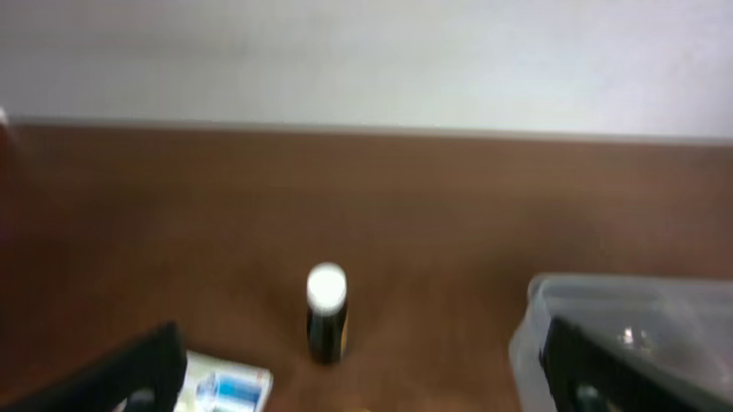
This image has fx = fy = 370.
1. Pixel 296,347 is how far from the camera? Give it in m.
Approx. 0.358 meters.
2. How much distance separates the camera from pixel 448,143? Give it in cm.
Approx. 60.8 centimeters.
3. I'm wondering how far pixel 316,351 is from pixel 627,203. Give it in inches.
Approx. 19.1 inches.
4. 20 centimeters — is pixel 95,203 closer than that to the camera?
Nope.
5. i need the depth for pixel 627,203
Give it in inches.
Approx. 20.9 inches.
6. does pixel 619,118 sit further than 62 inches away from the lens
Nope.
